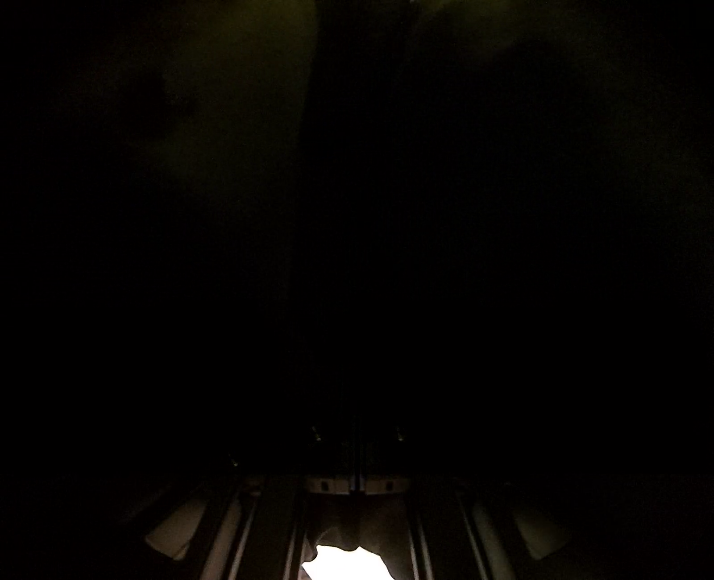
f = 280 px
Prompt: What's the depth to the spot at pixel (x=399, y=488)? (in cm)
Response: about 7 cm

